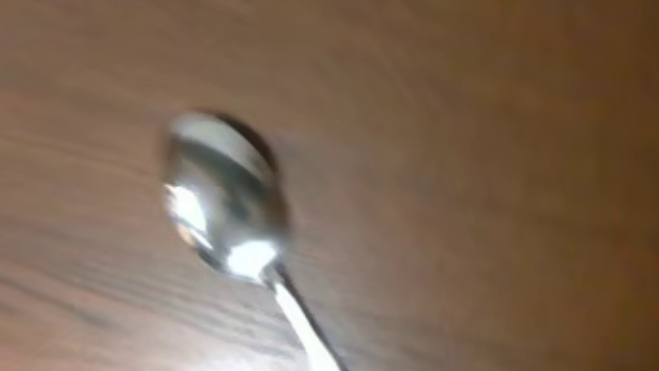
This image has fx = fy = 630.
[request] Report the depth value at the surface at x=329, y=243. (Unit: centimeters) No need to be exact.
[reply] approximately 26 centimeters
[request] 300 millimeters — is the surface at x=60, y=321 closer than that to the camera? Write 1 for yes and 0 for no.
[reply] 1
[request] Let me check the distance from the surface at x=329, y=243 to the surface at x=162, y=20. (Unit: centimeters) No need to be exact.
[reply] approximately 11 centimeters
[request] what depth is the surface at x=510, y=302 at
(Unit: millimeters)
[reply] approximately 294 millimeters
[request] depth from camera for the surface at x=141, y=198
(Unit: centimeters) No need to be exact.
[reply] approximately 24 centimeters
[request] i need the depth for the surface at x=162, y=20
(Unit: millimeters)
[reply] approximately 220 millimeters
